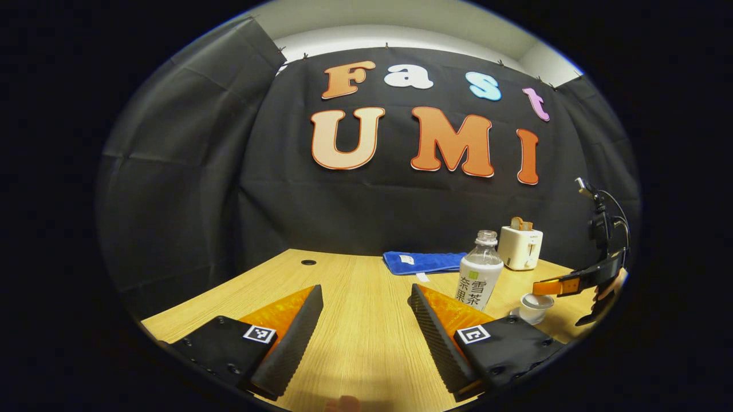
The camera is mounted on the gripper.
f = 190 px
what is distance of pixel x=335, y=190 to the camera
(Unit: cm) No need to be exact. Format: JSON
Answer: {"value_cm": 66}
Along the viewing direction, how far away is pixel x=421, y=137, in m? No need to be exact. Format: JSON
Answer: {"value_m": 0.61}
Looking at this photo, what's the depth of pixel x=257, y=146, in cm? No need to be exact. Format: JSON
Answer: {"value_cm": 67}
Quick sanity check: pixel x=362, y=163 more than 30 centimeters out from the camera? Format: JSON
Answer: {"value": true}
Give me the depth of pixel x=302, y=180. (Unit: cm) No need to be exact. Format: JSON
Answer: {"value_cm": 66}
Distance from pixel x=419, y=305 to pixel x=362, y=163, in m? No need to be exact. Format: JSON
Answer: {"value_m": 0.59}
